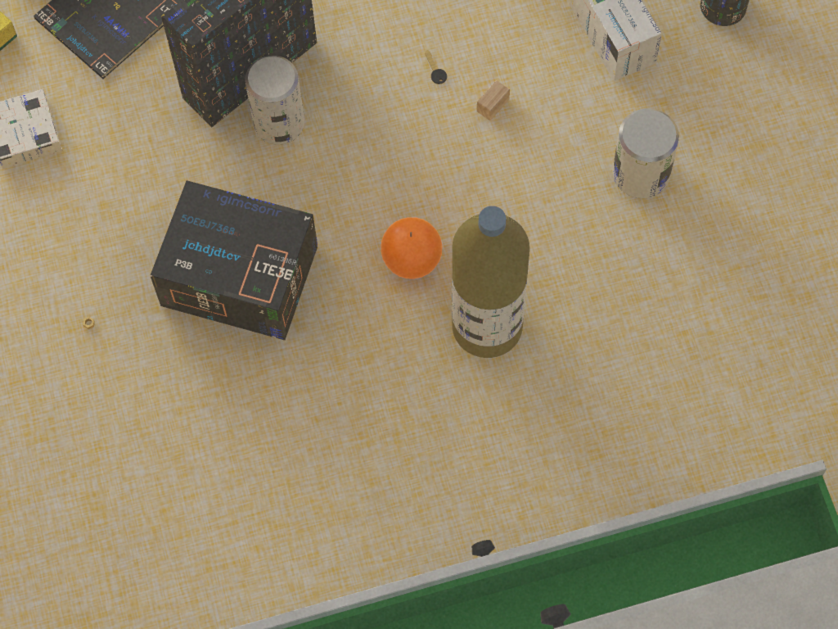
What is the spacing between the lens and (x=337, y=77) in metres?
2.58

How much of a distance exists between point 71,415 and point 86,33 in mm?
531

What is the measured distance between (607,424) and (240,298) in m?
0.47

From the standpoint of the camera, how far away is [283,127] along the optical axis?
2.50 meters

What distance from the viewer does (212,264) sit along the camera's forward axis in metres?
2.38

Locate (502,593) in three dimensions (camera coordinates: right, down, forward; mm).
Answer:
(98, 325, 2306)

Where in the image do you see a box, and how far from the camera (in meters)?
[232, 46], 2.439 meters

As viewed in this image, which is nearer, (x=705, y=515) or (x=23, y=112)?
(x=705, y=515)

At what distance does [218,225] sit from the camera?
2399mm

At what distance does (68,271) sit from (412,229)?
17.32 inches

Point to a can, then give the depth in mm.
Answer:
[275, 99], 2438 mm

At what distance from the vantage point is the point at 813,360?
2425 millimetres

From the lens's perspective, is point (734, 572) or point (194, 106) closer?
point (734, 572)

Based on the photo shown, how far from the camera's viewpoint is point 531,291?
246.5 centimetres

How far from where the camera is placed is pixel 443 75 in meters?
2.58

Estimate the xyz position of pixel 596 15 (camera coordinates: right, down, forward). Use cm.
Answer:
(22.7, -38.3, 252.9)

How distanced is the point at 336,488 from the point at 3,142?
628 mm

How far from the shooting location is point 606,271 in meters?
2.47
